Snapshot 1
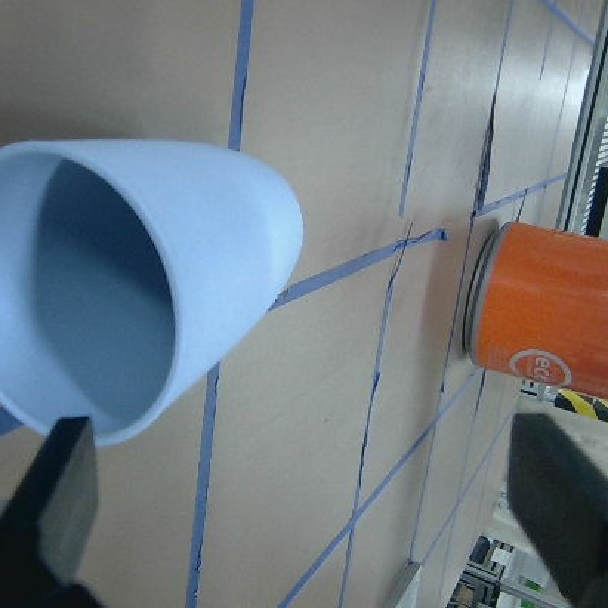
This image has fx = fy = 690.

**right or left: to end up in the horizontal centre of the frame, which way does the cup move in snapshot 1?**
right

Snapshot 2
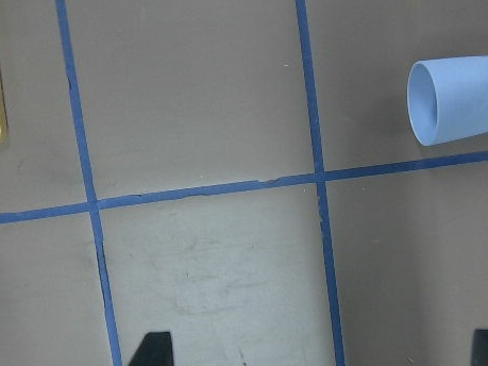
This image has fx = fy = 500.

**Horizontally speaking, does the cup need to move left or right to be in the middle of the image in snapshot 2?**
left

